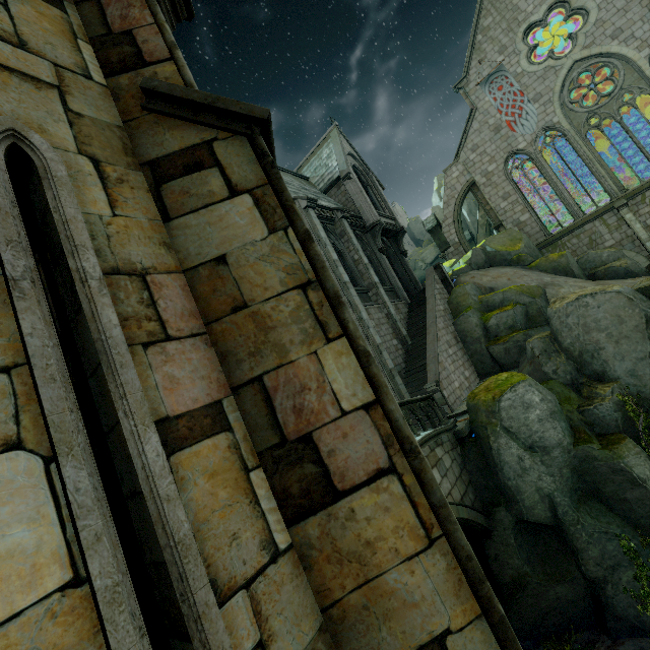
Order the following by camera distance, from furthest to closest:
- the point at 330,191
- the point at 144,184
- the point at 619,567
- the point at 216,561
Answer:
1. the point at 330,191
2. the point at 619,567
3. the point at 144,184
4. the point at 216,561

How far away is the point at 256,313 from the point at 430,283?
18.4 meters

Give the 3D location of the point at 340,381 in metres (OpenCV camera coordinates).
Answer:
(0.10, 0.38, 2.17)

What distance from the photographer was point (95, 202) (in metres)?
2.07

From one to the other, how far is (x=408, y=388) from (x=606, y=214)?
18.7 m

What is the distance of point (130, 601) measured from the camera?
4.30 ft

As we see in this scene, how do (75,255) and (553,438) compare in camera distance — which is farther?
(553,438)

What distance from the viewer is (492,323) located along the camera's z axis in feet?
55.6

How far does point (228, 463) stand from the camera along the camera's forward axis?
188 cm

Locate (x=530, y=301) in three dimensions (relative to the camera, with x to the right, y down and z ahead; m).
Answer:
(10.65, -1.24, 16.83)

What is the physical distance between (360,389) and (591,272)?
79.7ft

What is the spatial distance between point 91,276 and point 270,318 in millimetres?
1035

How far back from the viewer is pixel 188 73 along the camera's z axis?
2701mm

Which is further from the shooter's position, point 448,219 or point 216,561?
point 448,219

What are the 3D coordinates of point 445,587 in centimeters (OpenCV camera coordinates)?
(71, 154, 191)

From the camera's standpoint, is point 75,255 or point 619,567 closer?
point 75,255

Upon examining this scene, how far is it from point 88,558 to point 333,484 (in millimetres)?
1228

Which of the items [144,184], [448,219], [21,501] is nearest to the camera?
[21,501]

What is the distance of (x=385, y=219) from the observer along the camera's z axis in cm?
2352

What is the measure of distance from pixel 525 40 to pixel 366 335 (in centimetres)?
2530

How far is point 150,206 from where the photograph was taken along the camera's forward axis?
7.75 feet

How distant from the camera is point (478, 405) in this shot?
423 inches

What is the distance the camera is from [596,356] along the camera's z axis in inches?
419
